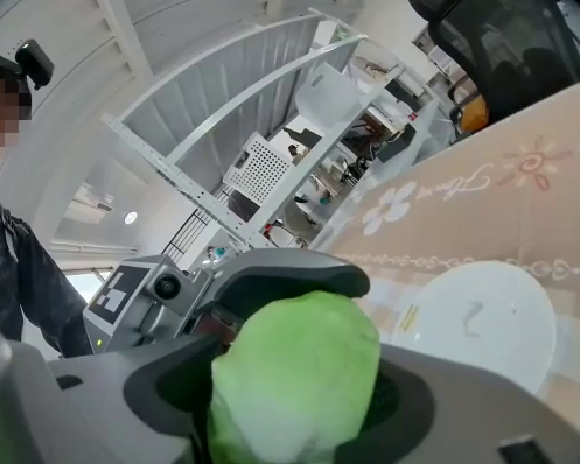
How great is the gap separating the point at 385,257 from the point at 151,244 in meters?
7.335

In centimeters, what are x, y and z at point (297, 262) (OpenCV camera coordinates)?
(0.5, 1.9, 10.8)

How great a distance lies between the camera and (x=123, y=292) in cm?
10.3

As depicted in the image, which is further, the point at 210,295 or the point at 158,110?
the point at 158,110

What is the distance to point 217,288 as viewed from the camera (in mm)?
118

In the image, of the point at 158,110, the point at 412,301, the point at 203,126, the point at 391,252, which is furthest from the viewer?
the point at 158,110

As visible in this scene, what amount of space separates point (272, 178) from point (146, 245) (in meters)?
7.009

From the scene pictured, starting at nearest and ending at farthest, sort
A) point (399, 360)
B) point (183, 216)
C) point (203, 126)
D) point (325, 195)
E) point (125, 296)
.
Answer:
point (399, 360), point (125, 296), point (203, 126), point (325, 195), point (183, 216)

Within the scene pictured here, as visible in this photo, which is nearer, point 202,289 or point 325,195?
point 202,289

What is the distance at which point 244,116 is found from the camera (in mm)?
837

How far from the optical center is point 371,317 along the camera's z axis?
8.87 inches

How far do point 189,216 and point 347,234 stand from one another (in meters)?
6.885

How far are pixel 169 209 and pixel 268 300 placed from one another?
714.7cm

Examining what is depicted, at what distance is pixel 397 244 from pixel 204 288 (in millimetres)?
314

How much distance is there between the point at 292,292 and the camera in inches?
4.34

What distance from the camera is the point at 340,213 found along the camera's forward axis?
1167 mm

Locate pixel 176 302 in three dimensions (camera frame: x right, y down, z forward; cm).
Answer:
(-8.4, 5.2, 10.9)

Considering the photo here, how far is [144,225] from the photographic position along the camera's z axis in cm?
532.3

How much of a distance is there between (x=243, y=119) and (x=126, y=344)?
103.8 centimetres

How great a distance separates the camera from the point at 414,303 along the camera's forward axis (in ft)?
0.571

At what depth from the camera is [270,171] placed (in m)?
0.687

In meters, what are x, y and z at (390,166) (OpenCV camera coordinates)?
(0.623, -0.416, 1.000)

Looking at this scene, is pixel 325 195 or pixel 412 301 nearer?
pixel 412 301
